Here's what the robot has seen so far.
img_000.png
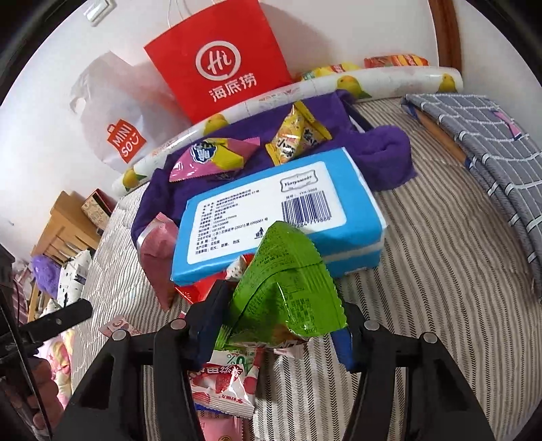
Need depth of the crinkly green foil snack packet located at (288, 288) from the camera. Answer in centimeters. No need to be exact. about 8 centimeters
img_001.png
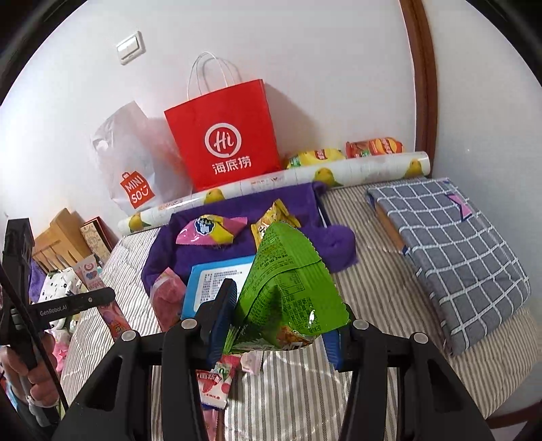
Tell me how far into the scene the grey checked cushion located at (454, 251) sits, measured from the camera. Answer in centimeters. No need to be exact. about 23 centimeters
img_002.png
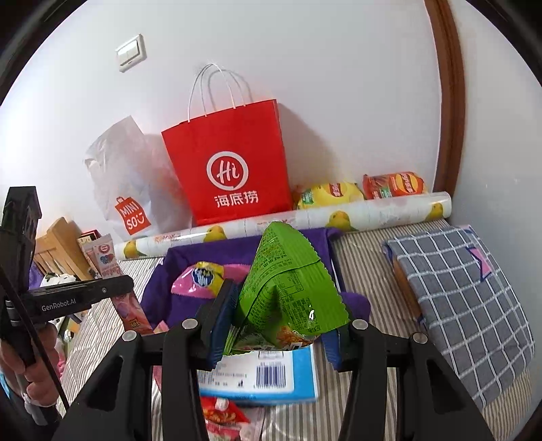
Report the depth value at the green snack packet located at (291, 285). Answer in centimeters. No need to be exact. about 8 centimeters
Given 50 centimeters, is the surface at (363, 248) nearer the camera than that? yes
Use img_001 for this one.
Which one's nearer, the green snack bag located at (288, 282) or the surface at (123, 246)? the green snack bag located at (288, 282)
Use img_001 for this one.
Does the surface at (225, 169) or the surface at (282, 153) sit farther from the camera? the surface at (282, 153)
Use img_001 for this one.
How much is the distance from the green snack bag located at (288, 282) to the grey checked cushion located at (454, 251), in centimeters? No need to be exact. about 31 centimeters
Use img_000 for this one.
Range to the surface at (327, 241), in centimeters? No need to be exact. about 12 centimeters
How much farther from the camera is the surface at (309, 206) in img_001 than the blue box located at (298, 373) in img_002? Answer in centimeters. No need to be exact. 23 centimeters
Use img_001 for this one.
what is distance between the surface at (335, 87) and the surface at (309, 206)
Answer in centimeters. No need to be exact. about 35 centimeters
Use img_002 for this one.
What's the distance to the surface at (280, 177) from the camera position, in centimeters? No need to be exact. about 40 centimeters
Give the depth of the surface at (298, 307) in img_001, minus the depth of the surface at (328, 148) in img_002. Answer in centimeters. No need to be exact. -39 centimeters
